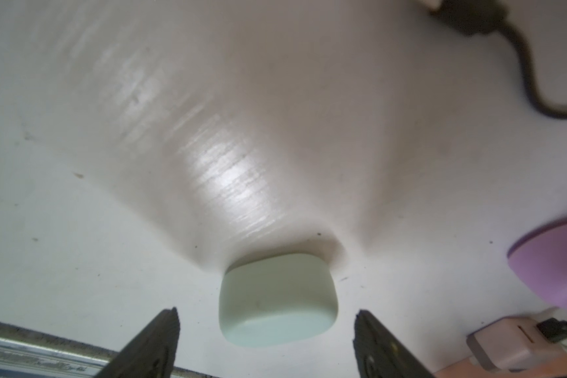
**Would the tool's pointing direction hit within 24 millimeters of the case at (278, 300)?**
yep

